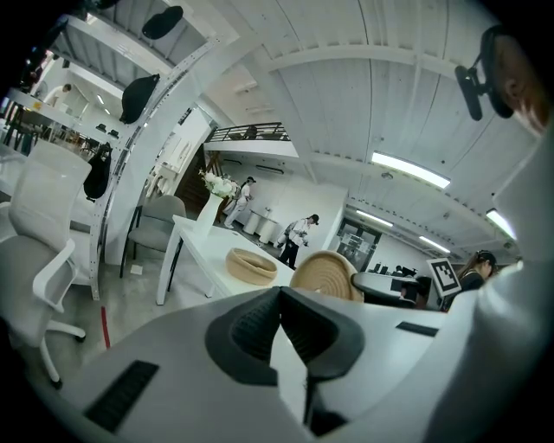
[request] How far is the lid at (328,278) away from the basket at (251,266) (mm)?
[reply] around 293 millimetres
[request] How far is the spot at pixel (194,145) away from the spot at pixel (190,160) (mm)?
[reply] around 365 millimetres
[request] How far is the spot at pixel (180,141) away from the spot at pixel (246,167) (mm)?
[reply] around 2717 millimetres
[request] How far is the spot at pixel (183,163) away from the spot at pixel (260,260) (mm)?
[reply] around 3245 millimetres
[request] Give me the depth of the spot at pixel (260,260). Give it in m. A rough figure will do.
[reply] around 0.58 metres
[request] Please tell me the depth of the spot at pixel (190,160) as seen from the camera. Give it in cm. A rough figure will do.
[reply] around 254 centimetres
